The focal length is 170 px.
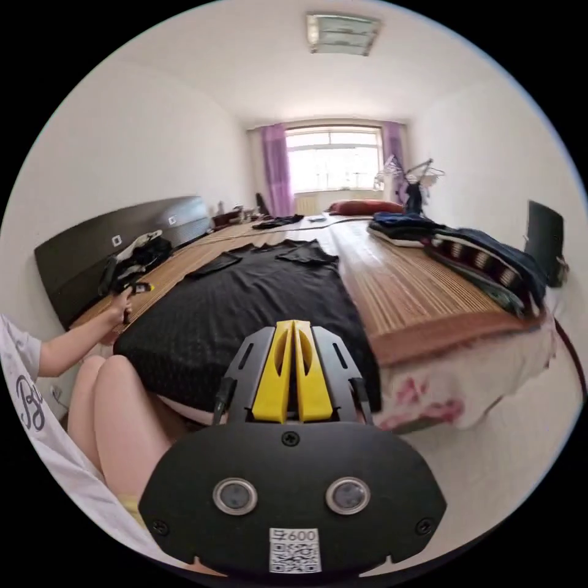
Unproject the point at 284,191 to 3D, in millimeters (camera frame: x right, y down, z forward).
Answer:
(-253, -2902, 4031)

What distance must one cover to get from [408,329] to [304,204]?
4.977 meters

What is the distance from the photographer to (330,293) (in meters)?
0.459

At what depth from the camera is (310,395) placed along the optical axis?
6.3 cm

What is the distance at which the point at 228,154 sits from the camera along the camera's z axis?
8.756ft

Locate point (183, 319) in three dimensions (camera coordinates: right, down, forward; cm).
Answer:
(-32.3, 5.4, 43.9)

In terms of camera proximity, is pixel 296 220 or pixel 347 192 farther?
pixel 347 192

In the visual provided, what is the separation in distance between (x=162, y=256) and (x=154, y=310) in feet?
3.160

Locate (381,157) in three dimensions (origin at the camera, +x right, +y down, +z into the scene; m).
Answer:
(2.362, -3.877, 3.304)

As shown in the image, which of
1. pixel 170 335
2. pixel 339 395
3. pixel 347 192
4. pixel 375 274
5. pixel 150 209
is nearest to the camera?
pixel 339 395

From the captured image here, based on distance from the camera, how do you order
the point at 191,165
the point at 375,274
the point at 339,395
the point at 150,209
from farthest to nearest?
the point at 191,165 > the point at 150,209 > the point at 375,274 > the point at 339,395

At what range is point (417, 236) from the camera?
0.645 metres

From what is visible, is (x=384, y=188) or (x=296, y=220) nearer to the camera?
(x=296, y=220)

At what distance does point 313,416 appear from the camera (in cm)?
5.6

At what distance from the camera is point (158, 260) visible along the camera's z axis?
3.720ft

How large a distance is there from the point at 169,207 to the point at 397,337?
2.522 m

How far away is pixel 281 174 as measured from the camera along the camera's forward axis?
378.4 centimetres

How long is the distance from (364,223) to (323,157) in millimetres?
4320

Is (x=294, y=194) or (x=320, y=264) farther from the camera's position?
(x=294, y=194)

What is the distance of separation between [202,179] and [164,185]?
0.848 metres

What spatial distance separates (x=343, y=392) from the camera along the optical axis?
0.063m

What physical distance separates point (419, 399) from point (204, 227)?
9.603ft

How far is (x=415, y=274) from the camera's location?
1.524 feet
